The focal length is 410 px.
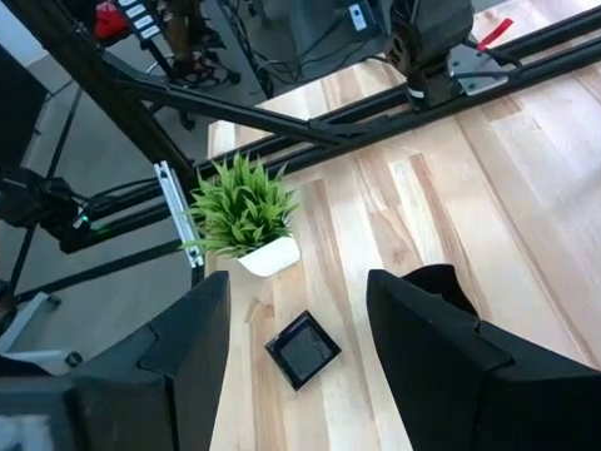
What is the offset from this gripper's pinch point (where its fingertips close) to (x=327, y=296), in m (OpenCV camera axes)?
(0.028, 0.063, 0.361)

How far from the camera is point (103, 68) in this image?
16.87 inches

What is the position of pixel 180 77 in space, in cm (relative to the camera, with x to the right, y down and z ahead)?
(-68.4, -84.6, 226.6)

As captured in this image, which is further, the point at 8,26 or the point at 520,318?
the point at 8,26

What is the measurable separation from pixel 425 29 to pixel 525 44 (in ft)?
0.634

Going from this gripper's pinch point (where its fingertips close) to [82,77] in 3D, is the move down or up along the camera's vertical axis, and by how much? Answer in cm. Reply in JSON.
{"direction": "up", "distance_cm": 18.2}

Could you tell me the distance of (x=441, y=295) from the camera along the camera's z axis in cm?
40.9

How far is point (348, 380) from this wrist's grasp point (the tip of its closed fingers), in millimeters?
336

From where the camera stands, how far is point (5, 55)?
114.98 inches

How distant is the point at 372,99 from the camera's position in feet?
1.945

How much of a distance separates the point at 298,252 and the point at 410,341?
1.362 feet

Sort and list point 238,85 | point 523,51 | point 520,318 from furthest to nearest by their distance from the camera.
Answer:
point 238,85
point 523,51
point 520,318

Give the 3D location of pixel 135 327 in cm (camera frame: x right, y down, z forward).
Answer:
(-67.8, 42.0, 162.4)

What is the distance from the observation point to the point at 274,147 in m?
0.620

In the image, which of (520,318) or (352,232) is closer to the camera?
(520,318)

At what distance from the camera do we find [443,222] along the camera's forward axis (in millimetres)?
472

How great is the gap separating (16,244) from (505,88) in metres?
2.647

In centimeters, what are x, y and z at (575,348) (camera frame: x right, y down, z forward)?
(23.4, 10.5, 36.4)

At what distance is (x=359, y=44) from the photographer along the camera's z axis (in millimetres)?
1794

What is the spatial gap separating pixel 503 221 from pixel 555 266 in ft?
0.218

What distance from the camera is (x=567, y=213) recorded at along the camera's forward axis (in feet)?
1.406

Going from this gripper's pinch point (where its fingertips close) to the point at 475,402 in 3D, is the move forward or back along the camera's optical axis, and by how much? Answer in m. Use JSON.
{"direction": "back", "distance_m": 0.044}

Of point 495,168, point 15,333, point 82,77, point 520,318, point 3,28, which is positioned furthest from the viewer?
point 3,28

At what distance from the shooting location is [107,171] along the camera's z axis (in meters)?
2.339

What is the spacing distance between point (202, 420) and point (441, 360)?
0.149ft

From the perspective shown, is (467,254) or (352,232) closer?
(467,254)

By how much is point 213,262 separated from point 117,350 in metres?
0.506
